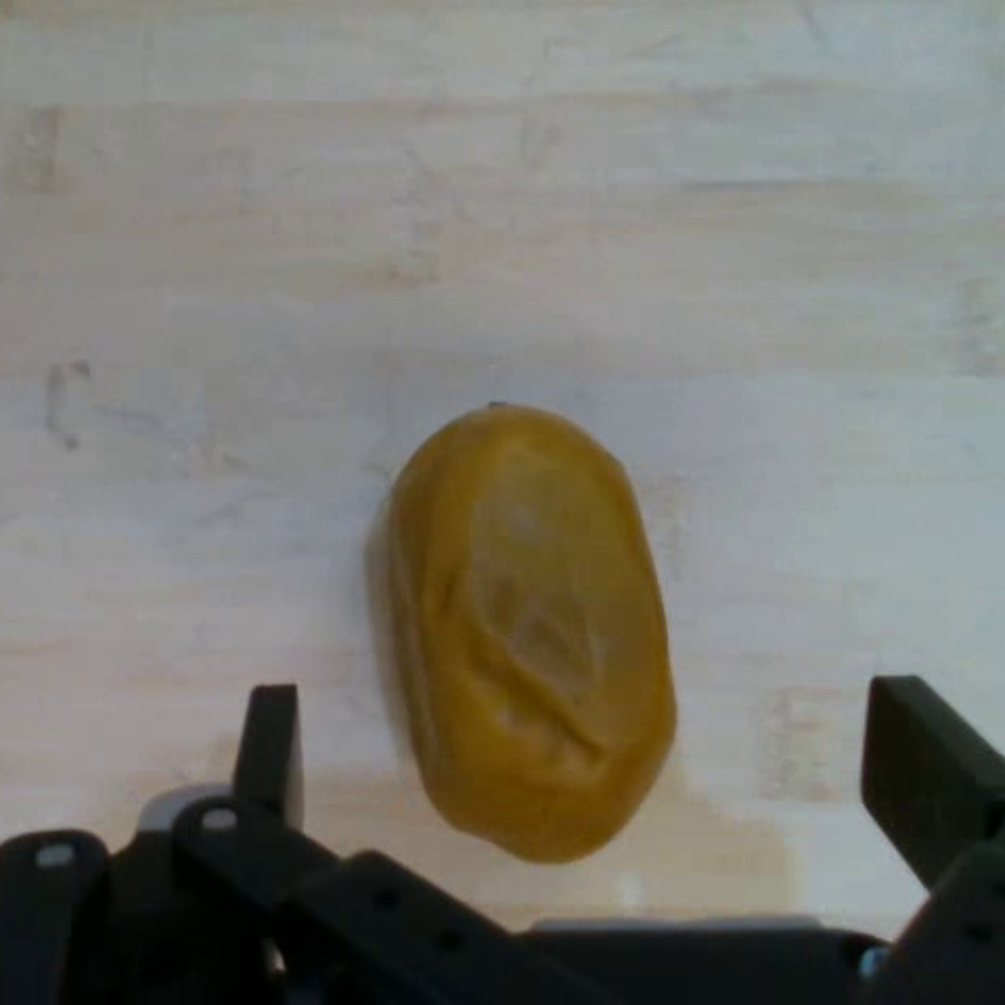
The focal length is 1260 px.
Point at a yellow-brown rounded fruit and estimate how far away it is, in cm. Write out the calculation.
Pixel: (528, 616)
Edges: (499, 407), (561, 860)
Span in the image = sqrt((561 - 499)^2 + (860 - 407)^2) = 457 px
Real span: about 9.2 cm
Distance from the camera = focal length * real span / span in the image = 1260 * 9.2 / 457 = 25.4 cm
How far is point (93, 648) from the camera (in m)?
0.31
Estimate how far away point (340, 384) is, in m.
0.32
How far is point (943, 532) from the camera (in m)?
0.30
